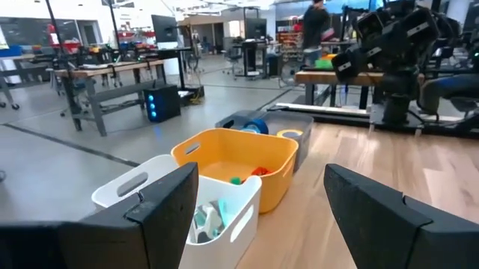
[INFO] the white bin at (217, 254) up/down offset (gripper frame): Down 14.2 cm
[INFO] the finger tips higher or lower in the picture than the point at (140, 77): Lower
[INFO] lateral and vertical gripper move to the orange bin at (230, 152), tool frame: Left 3.5 cm, down 15.2 cm
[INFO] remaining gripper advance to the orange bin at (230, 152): 37.8 cm
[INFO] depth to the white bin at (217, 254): 24.6 cm
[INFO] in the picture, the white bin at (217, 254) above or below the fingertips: Below
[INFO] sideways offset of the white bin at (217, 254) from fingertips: Left 3.5 cm
